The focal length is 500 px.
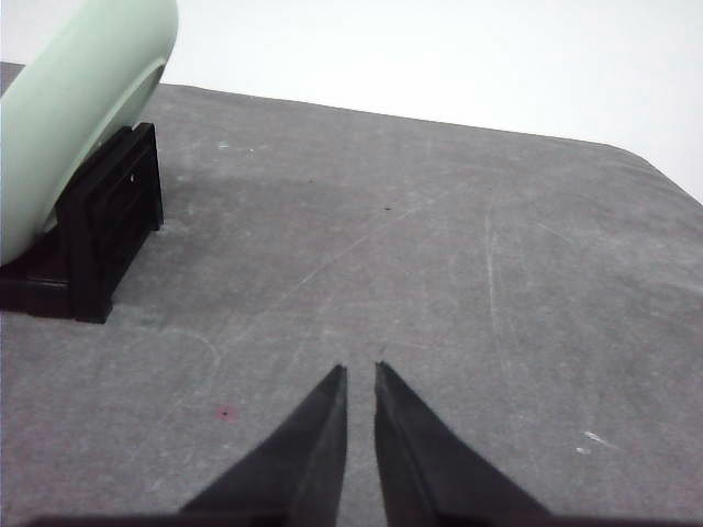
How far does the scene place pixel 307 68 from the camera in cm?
66.7

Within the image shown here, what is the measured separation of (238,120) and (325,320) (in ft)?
1.21

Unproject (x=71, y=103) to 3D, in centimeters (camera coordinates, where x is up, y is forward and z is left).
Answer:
(6.6, 20.8, 12.0)

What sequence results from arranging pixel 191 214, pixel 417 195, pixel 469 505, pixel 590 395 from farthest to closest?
pixel 417 195, pixel 191 214, pixel 590 395, pixel 469 505

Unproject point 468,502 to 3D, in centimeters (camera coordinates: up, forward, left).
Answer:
(-3.3, 6.9, -1.5)

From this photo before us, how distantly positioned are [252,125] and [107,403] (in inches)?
16.37

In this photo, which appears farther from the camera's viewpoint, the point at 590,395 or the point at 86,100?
the point at 590,395

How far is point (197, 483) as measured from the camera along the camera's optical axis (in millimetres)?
216

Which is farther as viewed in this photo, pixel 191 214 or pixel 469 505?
pixel 191 214

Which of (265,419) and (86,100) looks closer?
(86,100)

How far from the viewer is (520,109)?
2.270ft

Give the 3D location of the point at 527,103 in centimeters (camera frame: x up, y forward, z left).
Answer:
(21.8, 68.8, -23.0)

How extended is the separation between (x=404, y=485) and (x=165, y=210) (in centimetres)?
36.6

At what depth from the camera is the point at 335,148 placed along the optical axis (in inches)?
22.33

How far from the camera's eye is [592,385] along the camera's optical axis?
301 mm

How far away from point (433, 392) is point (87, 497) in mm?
172

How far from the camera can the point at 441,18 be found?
0.63 m

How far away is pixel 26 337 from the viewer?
10.62 inches

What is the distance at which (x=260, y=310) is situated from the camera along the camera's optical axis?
0.32m

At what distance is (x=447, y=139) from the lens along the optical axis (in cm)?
65.3

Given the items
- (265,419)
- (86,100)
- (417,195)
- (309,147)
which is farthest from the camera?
(309,147)

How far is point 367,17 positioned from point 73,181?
0.49 metres

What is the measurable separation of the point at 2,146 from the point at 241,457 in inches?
6.48
